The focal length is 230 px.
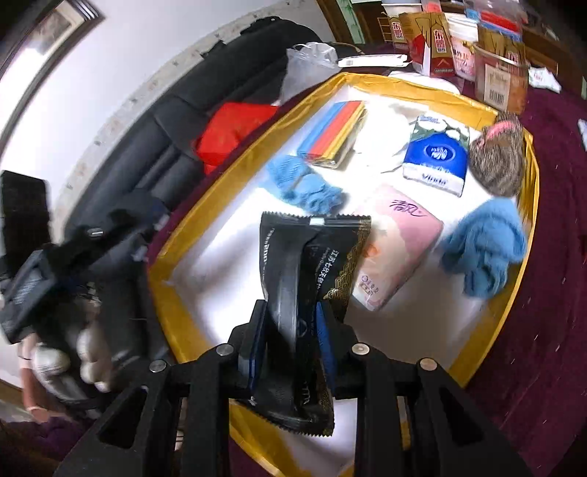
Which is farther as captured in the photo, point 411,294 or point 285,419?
point 411,294

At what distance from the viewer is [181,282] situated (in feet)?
0.689

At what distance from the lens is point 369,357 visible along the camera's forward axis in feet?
0.227

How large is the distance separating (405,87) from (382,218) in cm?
16.5

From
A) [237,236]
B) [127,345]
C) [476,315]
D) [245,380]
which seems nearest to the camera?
[245,380]

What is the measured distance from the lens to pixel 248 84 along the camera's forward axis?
88.6 centimetres

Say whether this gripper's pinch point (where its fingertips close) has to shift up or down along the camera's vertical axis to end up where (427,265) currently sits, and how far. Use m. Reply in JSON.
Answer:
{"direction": "up", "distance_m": 0.024}

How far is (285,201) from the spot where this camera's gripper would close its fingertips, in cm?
10.0

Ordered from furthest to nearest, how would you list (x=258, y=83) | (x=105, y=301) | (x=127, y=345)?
(x=258, y=83) > (x=105, y=301) > (x=127, y=345)

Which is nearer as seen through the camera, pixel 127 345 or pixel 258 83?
pixel 127 345

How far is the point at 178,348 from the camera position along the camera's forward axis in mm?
135

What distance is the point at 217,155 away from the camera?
28.59 inches

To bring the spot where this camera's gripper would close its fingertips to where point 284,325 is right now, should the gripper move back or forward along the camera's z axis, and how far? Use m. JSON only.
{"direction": "back", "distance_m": 0.025}

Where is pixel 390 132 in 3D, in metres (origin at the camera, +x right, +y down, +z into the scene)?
(0.086, -0.101, 0.167)

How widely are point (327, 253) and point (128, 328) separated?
977mm

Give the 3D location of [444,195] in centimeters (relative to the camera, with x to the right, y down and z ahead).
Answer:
(11.9, -4.0, 14.5)

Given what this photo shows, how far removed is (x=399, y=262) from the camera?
12.4 cm

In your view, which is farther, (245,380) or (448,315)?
(448,315)

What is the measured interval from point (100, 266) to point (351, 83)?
1.200 meters

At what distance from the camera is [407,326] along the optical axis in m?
0.122

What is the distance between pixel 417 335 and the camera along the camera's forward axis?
0.117 m

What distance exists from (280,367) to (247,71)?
122.0 cm

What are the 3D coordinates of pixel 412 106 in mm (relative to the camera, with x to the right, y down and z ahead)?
(118, -138, 168)

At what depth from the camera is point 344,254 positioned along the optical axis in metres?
0.119

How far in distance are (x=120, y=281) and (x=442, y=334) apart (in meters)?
1.194

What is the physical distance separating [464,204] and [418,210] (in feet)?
0.172

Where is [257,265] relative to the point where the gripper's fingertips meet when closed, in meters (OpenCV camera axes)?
(-0.031, -0.021, 0.057)
